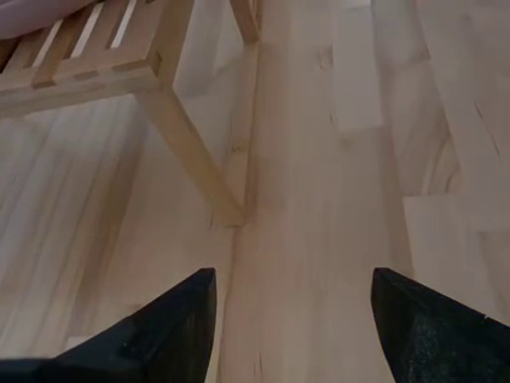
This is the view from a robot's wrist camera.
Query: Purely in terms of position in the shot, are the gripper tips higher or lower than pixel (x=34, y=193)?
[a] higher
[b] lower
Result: [b] lower
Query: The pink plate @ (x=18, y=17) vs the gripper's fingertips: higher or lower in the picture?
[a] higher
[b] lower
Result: [a] higher
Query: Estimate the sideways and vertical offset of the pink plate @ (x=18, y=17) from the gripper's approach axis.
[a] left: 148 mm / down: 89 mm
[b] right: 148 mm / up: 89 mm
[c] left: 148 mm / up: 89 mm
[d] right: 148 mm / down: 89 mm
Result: [c] left: 148 mm / up: 89 mm
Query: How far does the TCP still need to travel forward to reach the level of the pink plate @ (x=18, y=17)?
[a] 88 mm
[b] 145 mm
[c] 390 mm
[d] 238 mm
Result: [b] 145 mm
